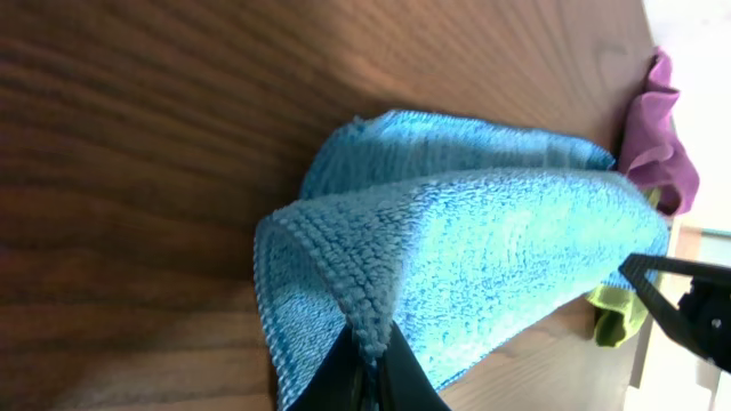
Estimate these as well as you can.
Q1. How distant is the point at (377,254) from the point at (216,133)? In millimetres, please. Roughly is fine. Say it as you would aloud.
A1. Fifty millimetres.

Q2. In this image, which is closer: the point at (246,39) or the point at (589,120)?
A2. The point at (246,39).

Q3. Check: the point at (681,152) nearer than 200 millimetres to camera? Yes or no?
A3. No.

